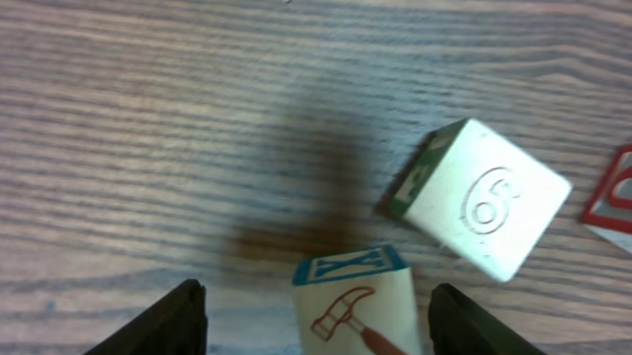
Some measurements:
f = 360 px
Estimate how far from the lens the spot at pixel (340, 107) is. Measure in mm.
115 mm
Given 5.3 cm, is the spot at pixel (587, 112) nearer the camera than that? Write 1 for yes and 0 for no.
0
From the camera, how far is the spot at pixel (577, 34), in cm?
11.1 cm
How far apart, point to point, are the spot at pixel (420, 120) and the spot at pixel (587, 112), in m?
0.054 m
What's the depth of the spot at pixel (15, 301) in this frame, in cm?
12.4 cm
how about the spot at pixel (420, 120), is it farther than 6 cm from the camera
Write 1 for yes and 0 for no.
1
